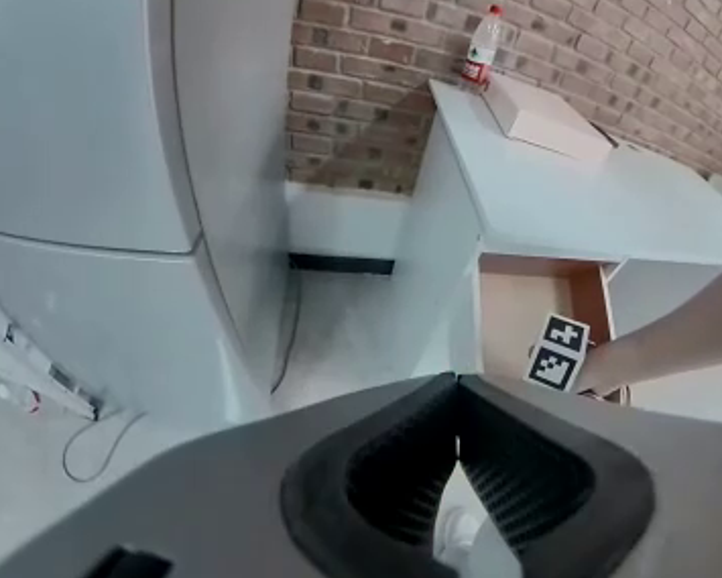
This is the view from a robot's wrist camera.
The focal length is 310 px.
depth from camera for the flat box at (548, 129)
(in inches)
About 18.4 in.
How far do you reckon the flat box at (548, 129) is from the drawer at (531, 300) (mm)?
About 358 mm.
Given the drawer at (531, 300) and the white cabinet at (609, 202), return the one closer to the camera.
The white cabinet.
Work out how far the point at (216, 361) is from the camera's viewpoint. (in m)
About 0.532 m.
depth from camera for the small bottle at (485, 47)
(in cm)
About 54.2 cm.
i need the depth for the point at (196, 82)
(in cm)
About 26.2 cm.
